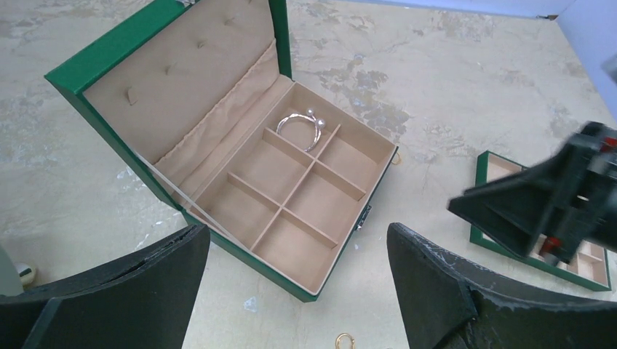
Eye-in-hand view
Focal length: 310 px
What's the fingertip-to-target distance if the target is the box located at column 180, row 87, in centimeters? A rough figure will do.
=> 20
